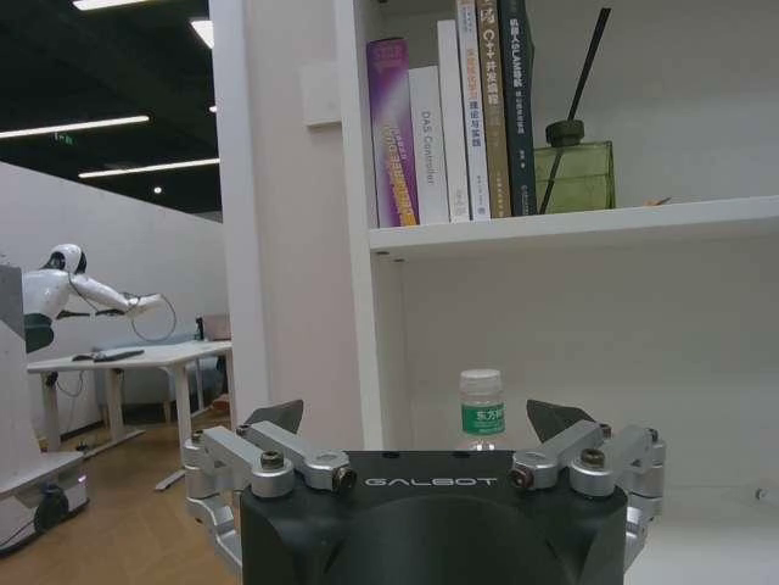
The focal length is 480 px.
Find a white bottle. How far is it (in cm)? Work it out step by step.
Pixel: (480, 386)
Endpoints: (461, 410), (503, 410)
Size in pixels = 503 - 461 = 42 px
True size ≈ 3.9 cm
Distance = focal length · true size / size in pixels = 480 · 3.9 / 42 = 44.6 cm
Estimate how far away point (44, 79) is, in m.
5.26
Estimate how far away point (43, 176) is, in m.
3.56
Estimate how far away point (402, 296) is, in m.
0.67
